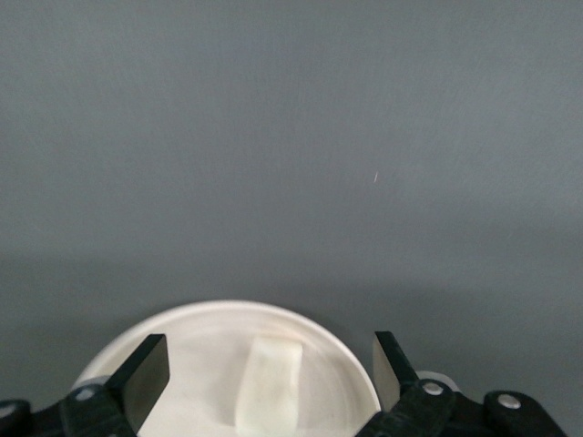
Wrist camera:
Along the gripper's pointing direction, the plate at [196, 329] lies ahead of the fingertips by 5.7 cm.
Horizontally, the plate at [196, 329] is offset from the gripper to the left.
